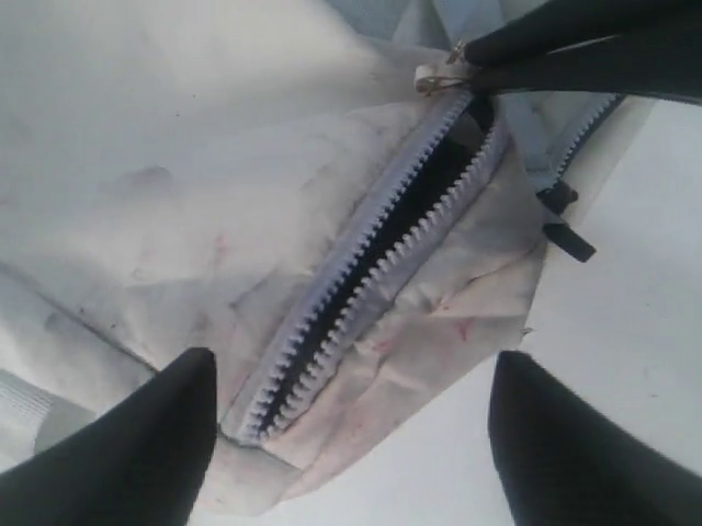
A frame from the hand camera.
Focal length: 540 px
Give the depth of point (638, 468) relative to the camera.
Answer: 7.5 centimeters
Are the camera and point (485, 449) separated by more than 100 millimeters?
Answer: yes
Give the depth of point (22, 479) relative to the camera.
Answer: 6.9 centimeters
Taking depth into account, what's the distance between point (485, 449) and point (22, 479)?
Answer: 27.4 centimeters
